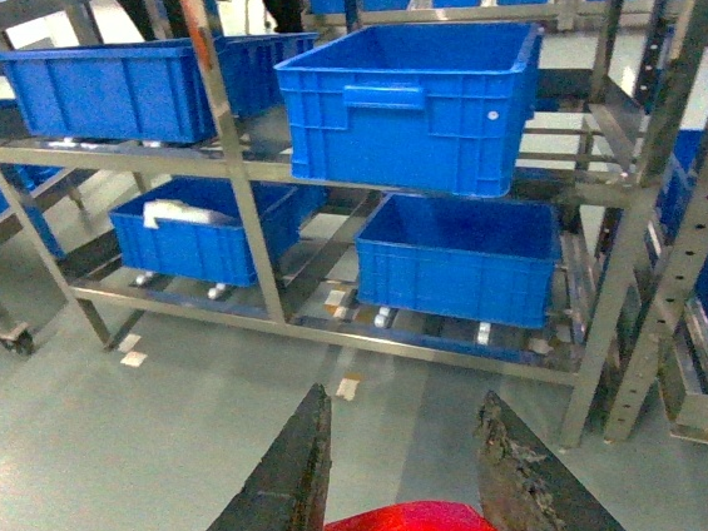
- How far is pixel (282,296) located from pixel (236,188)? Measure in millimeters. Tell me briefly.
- Going straight from pixel (282,296) to pixel (236,188) covers 284 mm.
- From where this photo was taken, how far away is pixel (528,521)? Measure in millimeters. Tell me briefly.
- The camera sees pixel (528,521) at a depth of 73 mm.
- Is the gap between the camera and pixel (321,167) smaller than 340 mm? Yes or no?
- No
